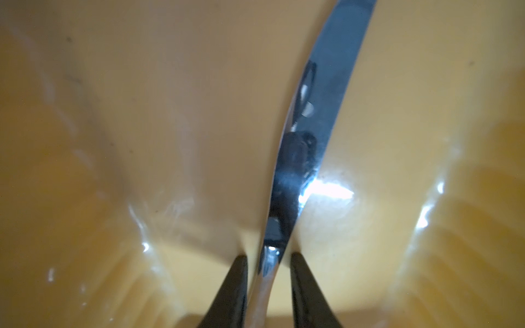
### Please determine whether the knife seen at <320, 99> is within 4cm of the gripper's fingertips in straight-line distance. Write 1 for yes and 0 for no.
0

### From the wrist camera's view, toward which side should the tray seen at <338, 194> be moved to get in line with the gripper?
left

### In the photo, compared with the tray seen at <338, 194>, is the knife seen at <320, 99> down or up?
up

